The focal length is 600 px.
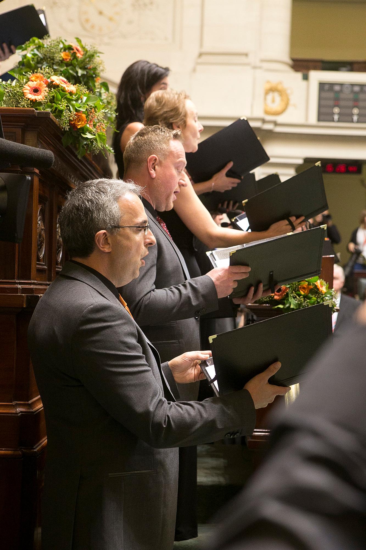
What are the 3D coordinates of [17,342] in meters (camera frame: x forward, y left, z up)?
(2.03, 0.56, -0.23)

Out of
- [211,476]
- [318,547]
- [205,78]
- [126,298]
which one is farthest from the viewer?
[205,78]

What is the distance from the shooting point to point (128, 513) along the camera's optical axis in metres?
1.50

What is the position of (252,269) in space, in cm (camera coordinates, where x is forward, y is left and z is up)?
(210, -24, 2)

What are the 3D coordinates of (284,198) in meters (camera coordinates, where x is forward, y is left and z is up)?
(2.33, -0.39, 0.30)

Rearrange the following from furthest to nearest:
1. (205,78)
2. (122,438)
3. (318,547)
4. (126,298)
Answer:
(205,78) > (126,298) > (122,438) > (318,547)

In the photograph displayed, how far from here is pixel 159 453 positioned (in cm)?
158

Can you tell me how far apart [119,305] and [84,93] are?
1.26m

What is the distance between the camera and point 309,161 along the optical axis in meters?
12.6

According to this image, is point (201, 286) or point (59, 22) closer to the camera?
point (201, 286)

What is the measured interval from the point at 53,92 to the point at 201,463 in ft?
8.94

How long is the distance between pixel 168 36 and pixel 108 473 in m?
9.44

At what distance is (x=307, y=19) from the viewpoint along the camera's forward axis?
14664 mm

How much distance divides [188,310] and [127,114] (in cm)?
137

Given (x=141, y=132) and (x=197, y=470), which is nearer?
(x=141, y=132)

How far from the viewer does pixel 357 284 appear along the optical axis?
9.91 metres

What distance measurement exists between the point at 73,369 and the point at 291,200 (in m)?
1.23

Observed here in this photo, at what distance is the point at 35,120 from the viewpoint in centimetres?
205

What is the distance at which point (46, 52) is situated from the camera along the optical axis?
282cm

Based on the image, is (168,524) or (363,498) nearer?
(363,498)

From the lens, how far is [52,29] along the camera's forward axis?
9688mm

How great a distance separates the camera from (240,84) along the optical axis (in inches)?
380

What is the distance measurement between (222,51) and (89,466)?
364 inches
